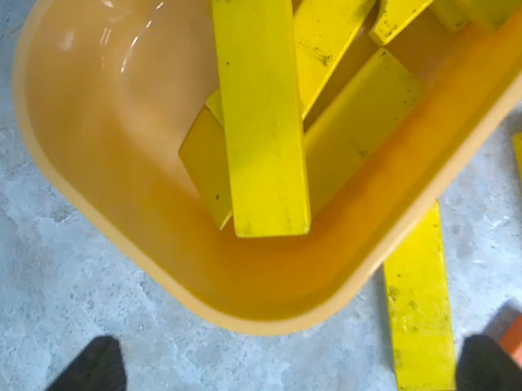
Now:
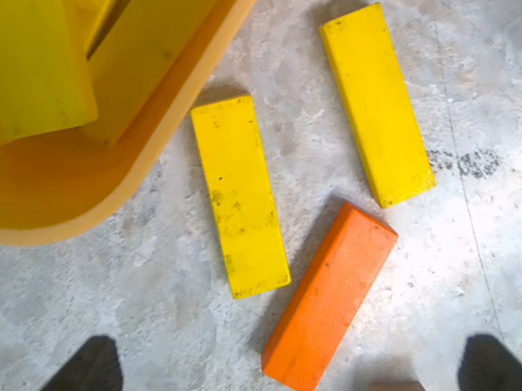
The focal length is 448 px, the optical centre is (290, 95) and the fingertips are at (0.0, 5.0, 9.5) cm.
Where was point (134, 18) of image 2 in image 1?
[336, 117]
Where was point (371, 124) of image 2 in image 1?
out of view
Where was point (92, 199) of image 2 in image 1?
[301, 299]
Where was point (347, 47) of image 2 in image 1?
out of view
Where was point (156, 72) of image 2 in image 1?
[350, 168]
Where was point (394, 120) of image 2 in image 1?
out of view
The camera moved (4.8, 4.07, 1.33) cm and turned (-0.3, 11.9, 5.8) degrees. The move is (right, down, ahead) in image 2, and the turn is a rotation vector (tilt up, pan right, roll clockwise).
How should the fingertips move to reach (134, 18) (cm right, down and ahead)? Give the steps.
Same point in image 1: (336, 117)
Lens distortion: small
Corrected for the turn = (336, 117) rotated by (0.3, -11.9, -5.8) degrees = (245, 115)
Shift in x = 245 - 134 = 111 px
Pixels from centre = 245 - 290 = -45 px
Depth = (focal length · move right - pixels from centre · move ahead) / shift = (448 · 4.8 - (-45) · 1.33) / 111 = (2150.4 - (-59.85)) / 111 = 2210.25 / 111 = 19.9 cm
Right of the camera ≈ -6.9 cm
Down from the camera ≈ -3.2 cm
From the fingertips = (right, down, depth) - fingertips = (-6.9, -3.2, 19.9) - (0.0, 5.0, 9.5) = (-6.9, -8.2, 10.4) cm
Between the fingers? no
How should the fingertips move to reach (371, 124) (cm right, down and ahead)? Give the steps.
Same point in image 1: out of view, so can't triangulate
Depth ≈ 21.5 cm
Right of the camera = (x - centre x) · depth / focal length = (371 - 290) · 21.5 / 448 = 3.9 cm
Down from the camera = (y - centre y) · depth / focal length = (124 - 95) · 21.5 / 448 = 1.4 cm
From the fingertips = (right, down, depth) - fingertips = (3.9, 1.4, 21.5) - (0.0, 5.0, 9.5) = (3.9, -3.6, 12.0) cm
Between the fingers? no
